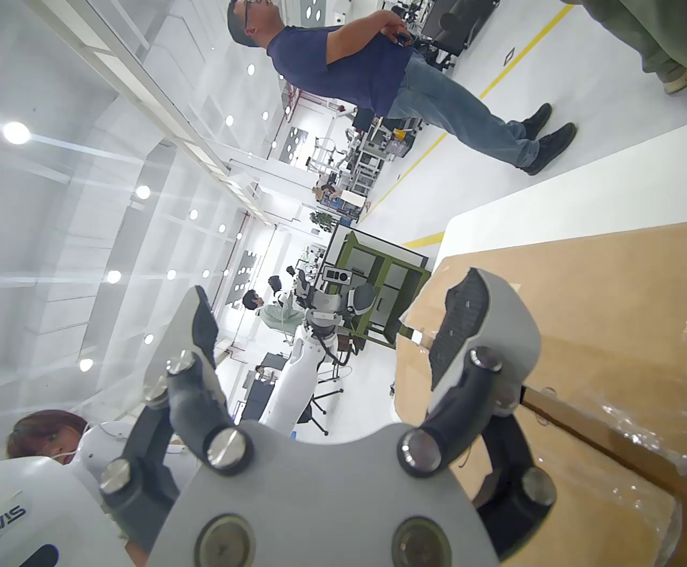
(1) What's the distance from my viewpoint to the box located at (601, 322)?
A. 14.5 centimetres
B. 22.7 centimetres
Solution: A. 14.5 centimetres
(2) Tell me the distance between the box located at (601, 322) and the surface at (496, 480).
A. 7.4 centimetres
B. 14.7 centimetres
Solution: B. 14.7 centimetres
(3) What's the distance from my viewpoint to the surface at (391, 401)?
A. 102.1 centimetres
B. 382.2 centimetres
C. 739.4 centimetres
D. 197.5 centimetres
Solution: D. 197.5 centimetres
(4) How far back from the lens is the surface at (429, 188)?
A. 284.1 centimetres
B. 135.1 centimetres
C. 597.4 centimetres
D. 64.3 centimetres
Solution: A. 284.1 centimetres
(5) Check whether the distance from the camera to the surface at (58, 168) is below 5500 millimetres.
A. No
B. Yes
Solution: B. Yes
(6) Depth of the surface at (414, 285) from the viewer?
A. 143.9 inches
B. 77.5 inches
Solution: B. 77.5 inches
